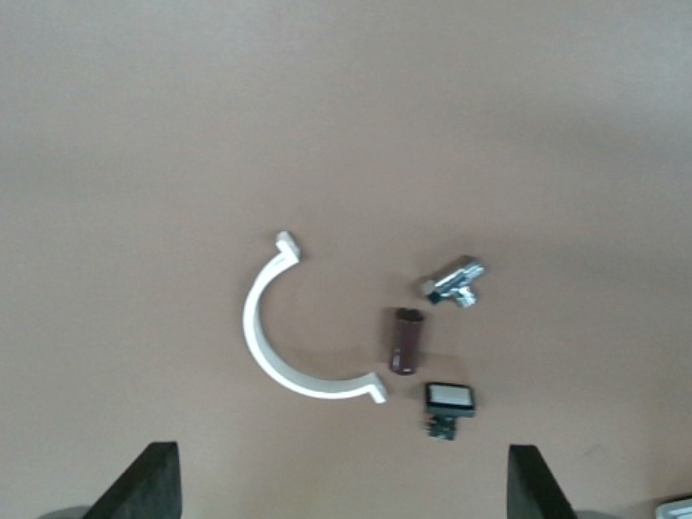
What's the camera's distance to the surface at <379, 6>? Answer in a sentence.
The surface at <379, 6> sits 46.1 centimetres from the camera.

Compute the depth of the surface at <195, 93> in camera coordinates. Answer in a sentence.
The estimated depth of the surface at <195, 93> from the camera is 49.7 centimetres.

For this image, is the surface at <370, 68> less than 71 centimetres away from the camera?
yes

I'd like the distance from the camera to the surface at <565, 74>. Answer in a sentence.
From where the picture was taken, the surface at <565, 74> is about 46.8 centimetres away.

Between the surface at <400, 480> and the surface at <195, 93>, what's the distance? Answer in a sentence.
Measured point to point, the surface at <400, 480> and the surface at <195, 93> are 46.1 centimetres apart.

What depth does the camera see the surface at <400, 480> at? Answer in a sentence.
The surface at <400, 480> has a depth from the camera of 63.0 centimetres.

